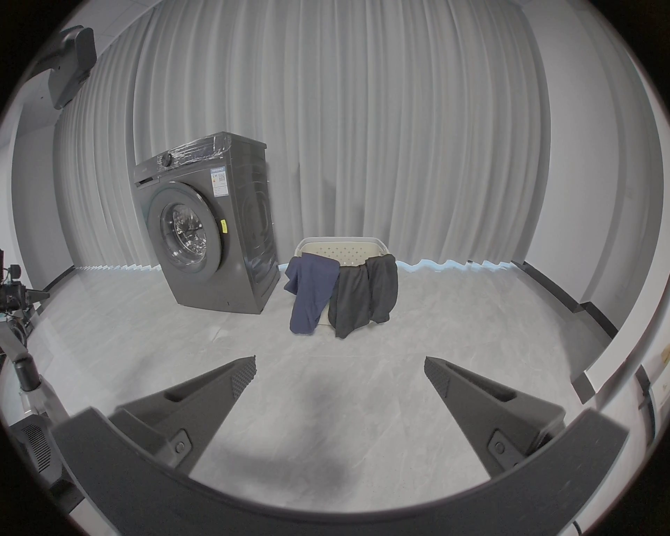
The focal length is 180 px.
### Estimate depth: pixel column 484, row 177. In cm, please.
Roughly 98.2 cm.

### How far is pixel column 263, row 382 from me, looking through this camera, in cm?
Roughly 58.1 cm.

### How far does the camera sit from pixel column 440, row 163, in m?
Roughly 0.986 m.

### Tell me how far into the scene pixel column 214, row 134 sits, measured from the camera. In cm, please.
Roughly 49.3 cm.

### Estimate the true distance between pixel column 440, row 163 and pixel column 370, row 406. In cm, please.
Roughly 136.2 cm.

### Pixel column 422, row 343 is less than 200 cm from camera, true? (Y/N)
Y.

